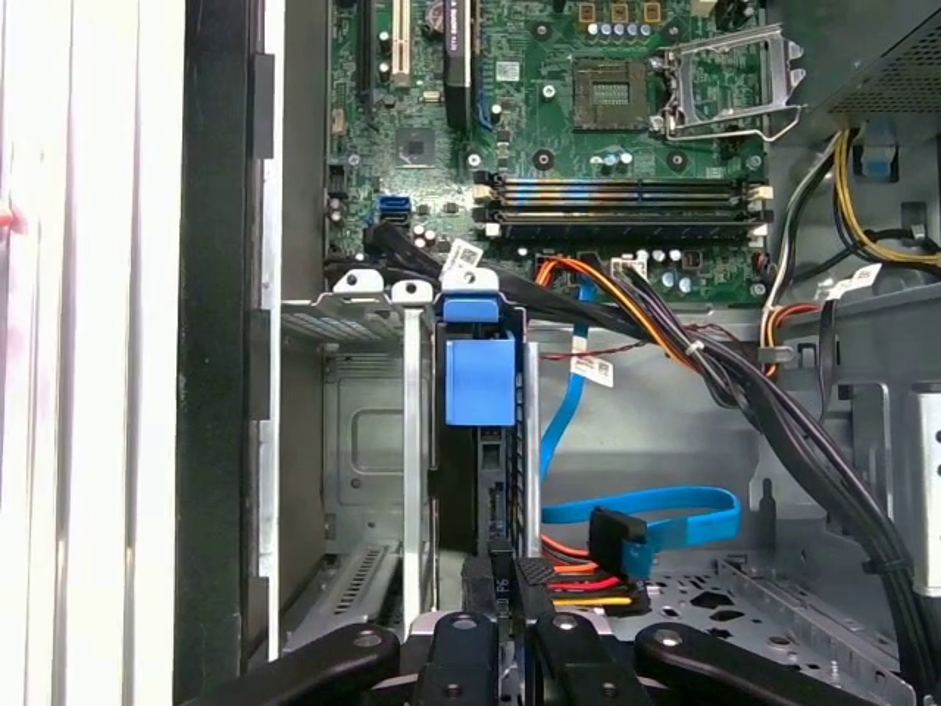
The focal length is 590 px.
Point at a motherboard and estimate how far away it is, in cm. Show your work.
Position in the image: (502, 125)
Endpoints: (330, 152), (763, 152)
Size in the image = 763 − 330 = 433 px
Physical size ≈ 24.5 cm
Depth = focal length × physical size / size in the image = 590 × 24.5 / 433 = 33.4 cm
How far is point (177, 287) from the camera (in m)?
0.164
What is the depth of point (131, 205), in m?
0.343
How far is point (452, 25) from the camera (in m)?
0.259
